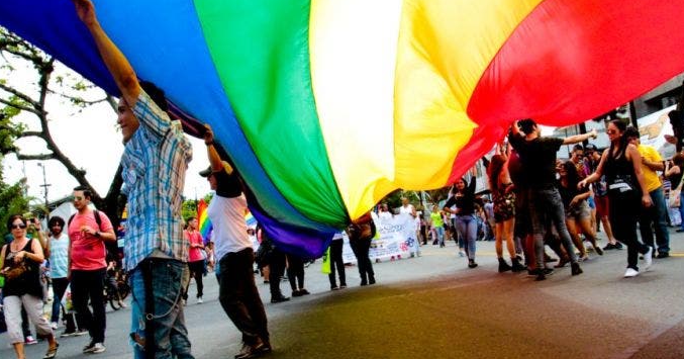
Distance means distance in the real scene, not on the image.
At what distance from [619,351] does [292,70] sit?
2.98m

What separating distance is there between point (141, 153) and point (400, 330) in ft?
12.2

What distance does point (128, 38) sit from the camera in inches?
152

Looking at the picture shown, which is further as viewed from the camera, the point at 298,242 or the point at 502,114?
the point at 298,242

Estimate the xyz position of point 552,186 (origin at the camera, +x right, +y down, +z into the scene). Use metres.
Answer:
(2.74, 0.09, 8.10)

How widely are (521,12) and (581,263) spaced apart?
250 inches

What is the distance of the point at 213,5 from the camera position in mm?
3802

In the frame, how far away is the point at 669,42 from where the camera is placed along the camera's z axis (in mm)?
3902

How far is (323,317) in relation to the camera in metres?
8.07

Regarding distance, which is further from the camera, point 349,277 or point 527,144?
point 349,277

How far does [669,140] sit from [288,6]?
7130 millimetres

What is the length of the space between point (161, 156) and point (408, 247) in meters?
17.0

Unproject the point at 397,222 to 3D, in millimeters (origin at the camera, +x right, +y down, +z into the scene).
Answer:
(1743, 1354, 19560)

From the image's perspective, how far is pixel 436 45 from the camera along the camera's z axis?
4801 millimetres

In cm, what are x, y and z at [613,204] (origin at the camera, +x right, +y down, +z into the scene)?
(342, 32, 780)

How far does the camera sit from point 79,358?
26.3ft

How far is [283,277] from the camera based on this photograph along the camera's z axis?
17873 mm

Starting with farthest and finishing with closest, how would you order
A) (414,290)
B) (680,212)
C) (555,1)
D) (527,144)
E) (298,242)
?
(680,212) > (414,290) > (527,144) > (298,242) > (555,1)

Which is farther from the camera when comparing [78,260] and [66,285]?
[66,285]

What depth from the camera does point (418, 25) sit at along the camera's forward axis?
4733 mm

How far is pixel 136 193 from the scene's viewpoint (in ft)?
10.7

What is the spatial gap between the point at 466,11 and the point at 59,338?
32.5ft

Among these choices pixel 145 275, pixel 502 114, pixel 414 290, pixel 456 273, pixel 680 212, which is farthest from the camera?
pixel 680 212
